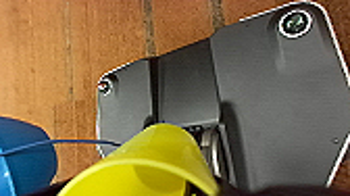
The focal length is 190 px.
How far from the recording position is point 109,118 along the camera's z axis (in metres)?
0.60

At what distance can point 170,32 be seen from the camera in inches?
32.67

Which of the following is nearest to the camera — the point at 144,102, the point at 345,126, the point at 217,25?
the point at 345,126

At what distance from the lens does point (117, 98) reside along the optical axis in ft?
1.94

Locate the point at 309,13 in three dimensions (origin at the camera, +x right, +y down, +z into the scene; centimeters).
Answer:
(26.1, -16.3, 36.3)

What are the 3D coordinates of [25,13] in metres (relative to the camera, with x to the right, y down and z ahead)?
(-1.151, -0.656, 1.460)

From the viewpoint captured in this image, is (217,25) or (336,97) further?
(217,25)

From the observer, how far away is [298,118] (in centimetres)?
35.9

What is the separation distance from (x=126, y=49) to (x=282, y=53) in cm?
74.6

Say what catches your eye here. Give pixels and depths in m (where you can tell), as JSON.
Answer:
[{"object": "blue bowl", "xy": [24, 157], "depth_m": 0.234}, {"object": "yellow-green cup", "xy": [153, 170]}]

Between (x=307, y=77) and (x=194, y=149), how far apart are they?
1.107 feet

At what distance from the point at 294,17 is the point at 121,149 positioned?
1.338 ft

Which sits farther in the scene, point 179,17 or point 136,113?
point 179,17

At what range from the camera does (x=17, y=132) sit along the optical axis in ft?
0.83

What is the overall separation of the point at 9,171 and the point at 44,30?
1.43 meters

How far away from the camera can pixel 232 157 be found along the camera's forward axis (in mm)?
368

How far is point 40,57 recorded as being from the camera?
1328mm

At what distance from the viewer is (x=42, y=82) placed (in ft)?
4.26
